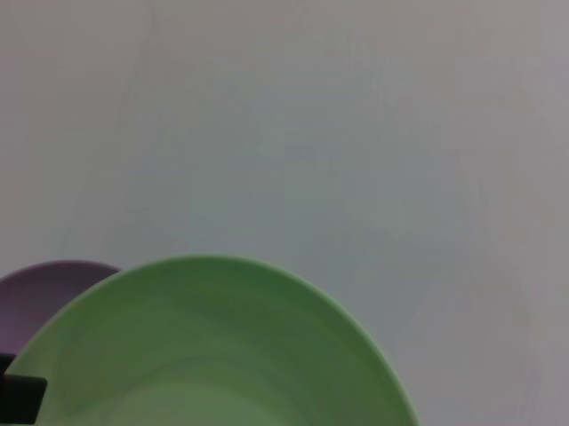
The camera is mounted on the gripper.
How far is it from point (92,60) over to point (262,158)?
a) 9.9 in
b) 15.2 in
a)
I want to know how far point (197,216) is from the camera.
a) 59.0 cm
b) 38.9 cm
a)
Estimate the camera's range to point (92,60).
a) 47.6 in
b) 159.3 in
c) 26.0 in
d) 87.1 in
c)
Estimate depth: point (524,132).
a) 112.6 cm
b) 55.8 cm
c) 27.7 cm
b)
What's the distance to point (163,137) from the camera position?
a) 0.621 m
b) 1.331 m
a)
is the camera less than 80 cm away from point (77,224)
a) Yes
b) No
a)
